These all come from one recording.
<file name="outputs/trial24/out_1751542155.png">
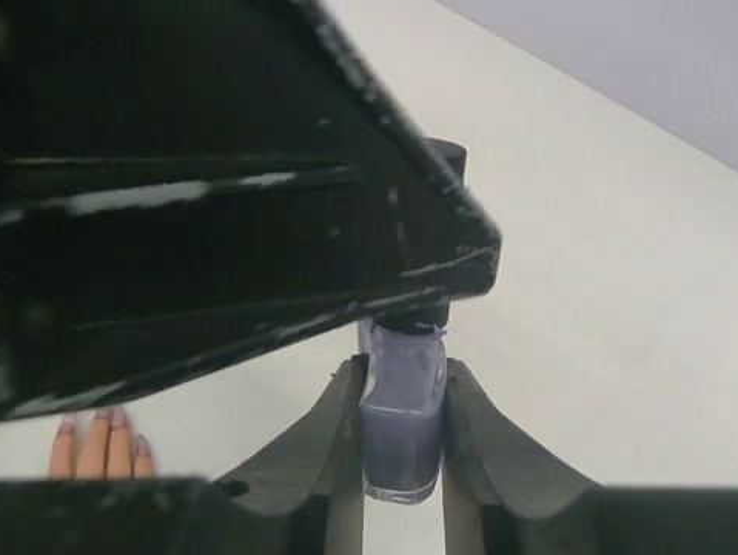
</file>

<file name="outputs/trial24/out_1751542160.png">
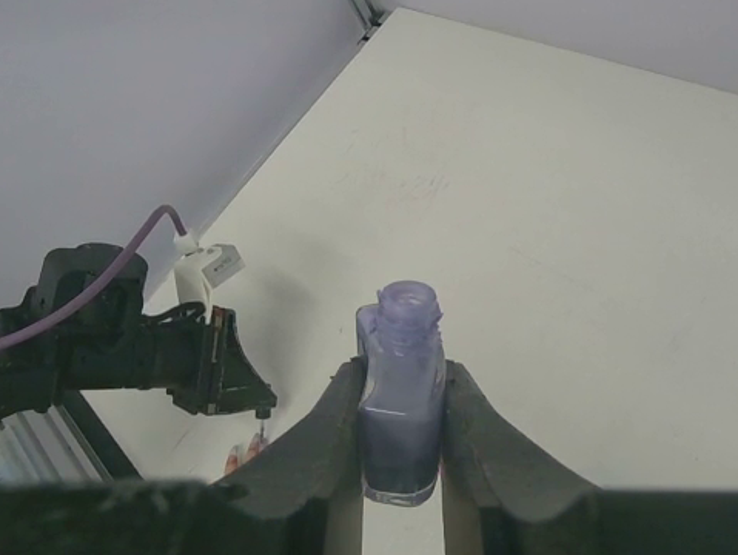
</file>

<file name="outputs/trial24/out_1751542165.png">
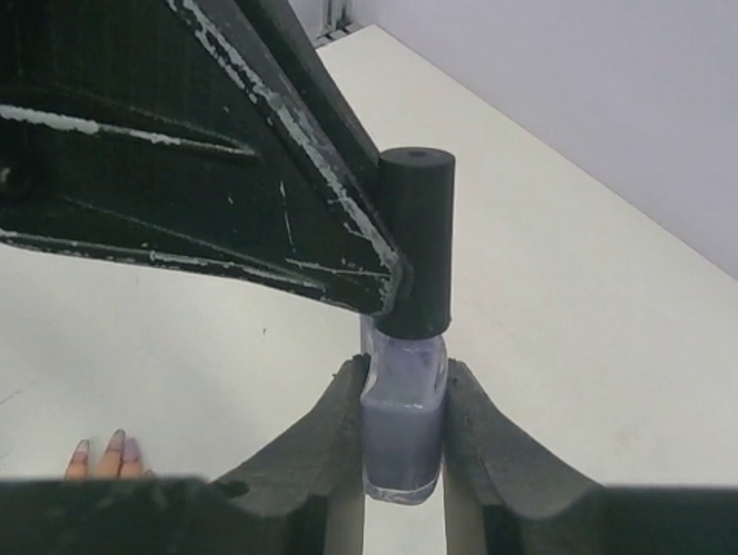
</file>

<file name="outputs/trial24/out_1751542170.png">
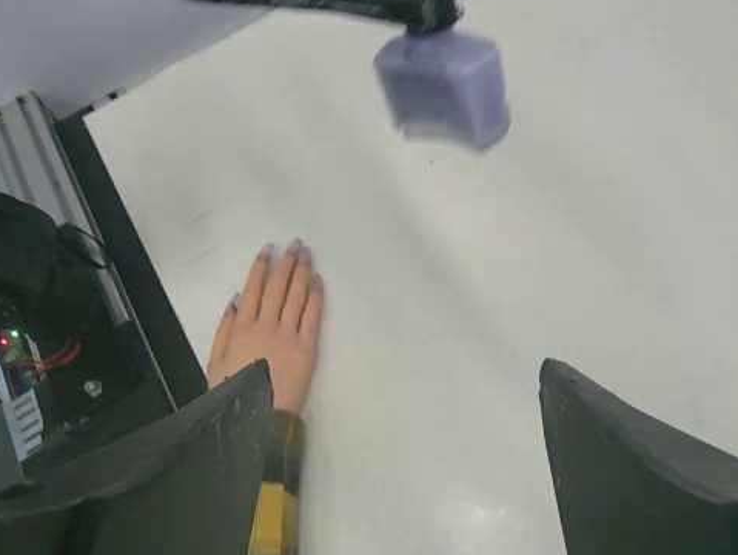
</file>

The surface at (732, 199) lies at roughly 49.0 centimetres from the camera.
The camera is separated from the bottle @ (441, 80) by 17.4 centimetres.
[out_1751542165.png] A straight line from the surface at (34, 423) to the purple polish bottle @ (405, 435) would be 46.8 centimetres long.
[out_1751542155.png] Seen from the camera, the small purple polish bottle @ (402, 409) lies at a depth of 11.2 centimetres.
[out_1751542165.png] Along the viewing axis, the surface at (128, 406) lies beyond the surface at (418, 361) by 38.3 centimetres.
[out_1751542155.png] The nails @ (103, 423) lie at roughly 45.1 centimetres from the camera.
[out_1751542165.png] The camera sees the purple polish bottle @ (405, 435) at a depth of 11.6 centimetres.
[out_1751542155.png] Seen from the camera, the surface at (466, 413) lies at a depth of 10.4 centimetres.
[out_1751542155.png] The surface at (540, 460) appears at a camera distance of 8.4 centimetres.
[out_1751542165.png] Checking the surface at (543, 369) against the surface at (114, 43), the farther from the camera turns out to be the surface at (543, 369).
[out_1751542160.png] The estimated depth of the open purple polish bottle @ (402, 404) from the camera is 11.7 centimetres.
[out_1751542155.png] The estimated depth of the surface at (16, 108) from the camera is 6.4 centimetres.
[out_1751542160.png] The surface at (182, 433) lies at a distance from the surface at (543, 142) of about 52.9 centimetres.
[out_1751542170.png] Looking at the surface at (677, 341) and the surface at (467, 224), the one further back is the surface at (467, 224).
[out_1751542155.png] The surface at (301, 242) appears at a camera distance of 8.6 centimetres.
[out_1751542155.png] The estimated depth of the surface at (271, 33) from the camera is 7.6 centimetres.
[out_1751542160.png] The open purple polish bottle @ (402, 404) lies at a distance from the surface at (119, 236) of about 83.4 centimetres.
